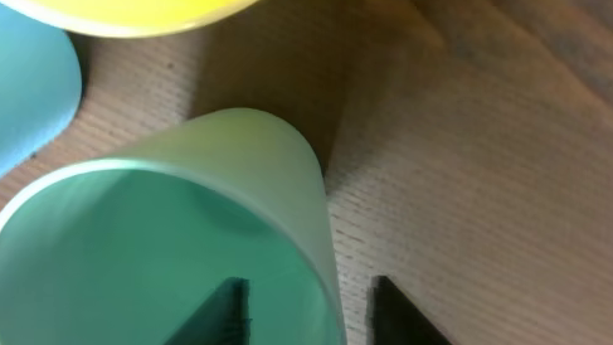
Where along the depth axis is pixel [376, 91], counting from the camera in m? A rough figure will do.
About 0.14 m.
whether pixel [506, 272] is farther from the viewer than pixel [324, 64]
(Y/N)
Y.
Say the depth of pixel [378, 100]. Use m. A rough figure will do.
About 0.14 m.
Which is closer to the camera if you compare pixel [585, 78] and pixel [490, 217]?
Pixel [585, 78].
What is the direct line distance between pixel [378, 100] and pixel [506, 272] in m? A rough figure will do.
About 0.09 m.
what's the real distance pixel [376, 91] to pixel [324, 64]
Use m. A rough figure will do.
About 0.02 m.
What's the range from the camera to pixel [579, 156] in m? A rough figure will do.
About 0.15 m.
